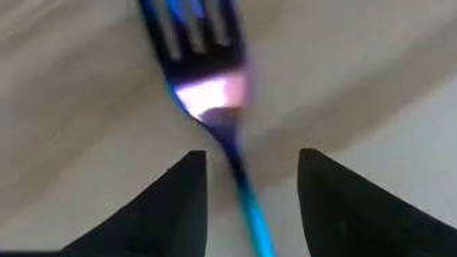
Image up/down needed from the gripper's centerline for the fork: up
the fork left/right of gripper: left
